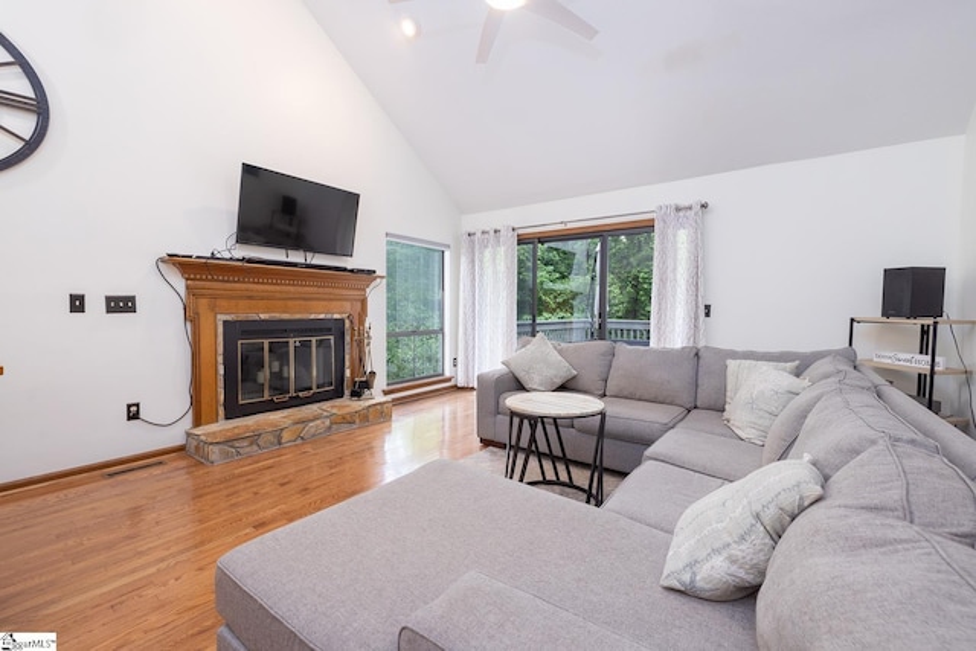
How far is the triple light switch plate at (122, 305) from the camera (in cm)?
281.8
